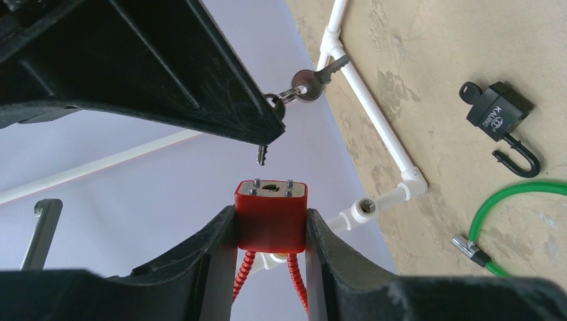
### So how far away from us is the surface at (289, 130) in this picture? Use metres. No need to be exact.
0.81m.

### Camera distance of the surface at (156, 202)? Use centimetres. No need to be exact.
71cm.

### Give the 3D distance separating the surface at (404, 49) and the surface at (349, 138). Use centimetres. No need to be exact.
32cm.

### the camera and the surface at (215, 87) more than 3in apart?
Yes.

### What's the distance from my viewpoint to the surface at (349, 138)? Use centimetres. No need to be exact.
76cm.

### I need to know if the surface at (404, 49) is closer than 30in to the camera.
Yes.

